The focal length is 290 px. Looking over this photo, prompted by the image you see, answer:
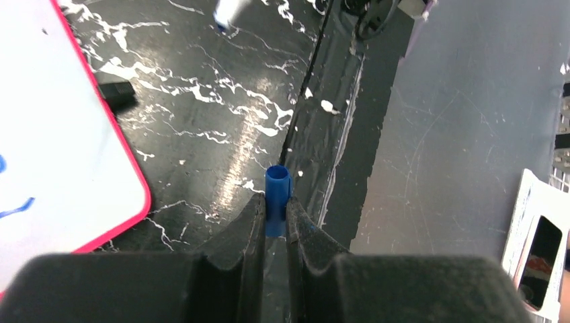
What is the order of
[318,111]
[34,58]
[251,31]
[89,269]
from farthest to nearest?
1. [318,111]
2. [251,31]
3. [34,58]
4. [89,269]

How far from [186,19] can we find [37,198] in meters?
0.218

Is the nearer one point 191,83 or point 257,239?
point 257,239

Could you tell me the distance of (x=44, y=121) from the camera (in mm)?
191

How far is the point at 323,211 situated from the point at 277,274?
8.9 centimetres

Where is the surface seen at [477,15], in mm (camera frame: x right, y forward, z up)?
(326, 472, 244)

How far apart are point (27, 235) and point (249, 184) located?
19.0 centimetres

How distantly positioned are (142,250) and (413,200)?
0.342m

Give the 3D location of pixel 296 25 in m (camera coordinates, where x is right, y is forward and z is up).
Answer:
(0.020, 0.346, 0.166)

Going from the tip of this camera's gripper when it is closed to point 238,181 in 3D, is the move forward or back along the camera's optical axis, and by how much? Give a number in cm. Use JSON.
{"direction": "forward", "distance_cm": 16.2}

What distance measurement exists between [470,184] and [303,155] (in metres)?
0.292

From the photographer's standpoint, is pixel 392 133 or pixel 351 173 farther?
pixel 392 133

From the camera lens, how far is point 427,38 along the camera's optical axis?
0.426 meters

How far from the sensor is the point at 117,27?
0.274 meters

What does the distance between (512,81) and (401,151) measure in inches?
11.41

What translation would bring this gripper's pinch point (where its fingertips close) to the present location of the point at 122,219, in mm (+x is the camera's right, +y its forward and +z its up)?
(-119, 73, -24)

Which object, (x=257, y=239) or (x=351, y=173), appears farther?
(x=351, y=173)

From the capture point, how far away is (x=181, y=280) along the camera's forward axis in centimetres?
3.1

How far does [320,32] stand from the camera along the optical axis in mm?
359

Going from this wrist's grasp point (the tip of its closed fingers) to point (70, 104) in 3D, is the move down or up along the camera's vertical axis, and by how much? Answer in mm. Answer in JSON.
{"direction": "up", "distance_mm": 62}

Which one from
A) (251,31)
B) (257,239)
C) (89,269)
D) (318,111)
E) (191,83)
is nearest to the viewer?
(89,269)

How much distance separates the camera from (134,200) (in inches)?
9.41

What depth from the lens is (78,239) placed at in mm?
186

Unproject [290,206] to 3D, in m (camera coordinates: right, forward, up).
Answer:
(0.004, 0.118, -0.017)

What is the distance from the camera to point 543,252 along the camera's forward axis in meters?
0.491

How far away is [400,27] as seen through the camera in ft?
1.333

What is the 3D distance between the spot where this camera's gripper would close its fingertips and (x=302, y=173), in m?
0.193
